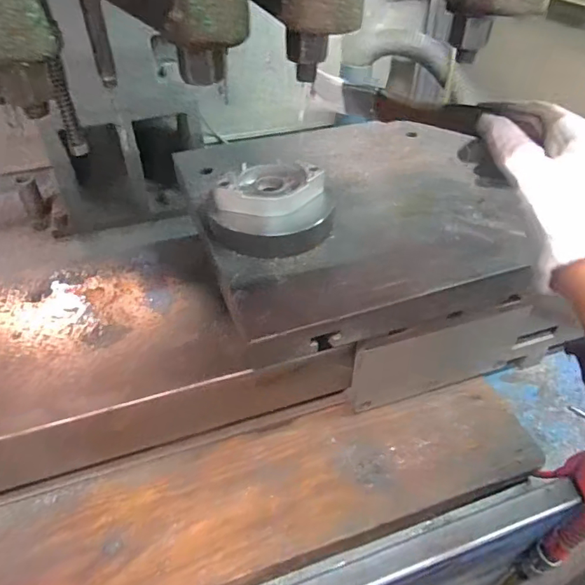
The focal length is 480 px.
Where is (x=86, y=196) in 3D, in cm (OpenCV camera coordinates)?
(-33.2, -15.4, 76.7)

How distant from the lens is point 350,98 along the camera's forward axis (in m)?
0.346

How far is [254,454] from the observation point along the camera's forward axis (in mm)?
444

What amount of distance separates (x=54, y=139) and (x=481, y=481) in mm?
701

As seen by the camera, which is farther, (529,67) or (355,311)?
(529,67)

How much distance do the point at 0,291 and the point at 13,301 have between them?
0.077 feet

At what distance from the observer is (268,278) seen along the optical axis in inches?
15.77

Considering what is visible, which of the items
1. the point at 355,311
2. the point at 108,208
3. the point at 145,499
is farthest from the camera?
the point at 108,208

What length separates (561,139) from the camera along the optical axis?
0.266 meters

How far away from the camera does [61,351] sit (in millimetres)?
430

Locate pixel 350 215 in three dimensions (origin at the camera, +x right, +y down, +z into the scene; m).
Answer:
(0.057, -0.075, 0.465)

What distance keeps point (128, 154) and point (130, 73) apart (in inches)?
4.63

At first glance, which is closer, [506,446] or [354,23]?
[354,23]

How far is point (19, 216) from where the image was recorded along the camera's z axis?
0.823 metres

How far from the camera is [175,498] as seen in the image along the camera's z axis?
0.421m

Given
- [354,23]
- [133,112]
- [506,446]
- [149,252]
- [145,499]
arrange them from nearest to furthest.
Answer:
[354,23], [145,499], [506,446], [149,252], [133,112]

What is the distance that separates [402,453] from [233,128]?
0.722 metres

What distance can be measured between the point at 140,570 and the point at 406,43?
2.774 ft

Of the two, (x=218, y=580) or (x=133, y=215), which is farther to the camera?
(x=133, y=215)

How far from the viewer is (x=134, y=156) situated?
729 millimetres

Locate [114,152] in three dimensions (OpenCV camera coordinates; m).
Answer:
(-0.282, -0.222, 0.755)

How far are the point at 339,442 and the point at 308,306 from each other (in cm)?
16.1

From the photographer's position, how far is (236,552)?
38.8 cm
